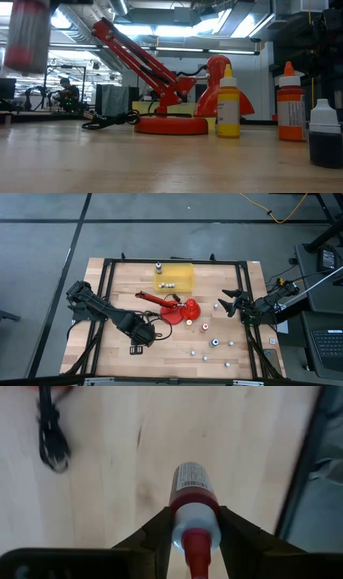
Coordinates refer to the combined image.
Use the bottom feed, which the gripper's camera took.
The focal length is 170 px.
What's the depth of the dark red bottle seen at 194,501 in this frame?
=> ~101 mm
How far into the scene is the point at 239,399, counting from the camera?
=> ~226 mm
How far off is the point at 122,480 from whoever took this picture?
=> ~248 mm
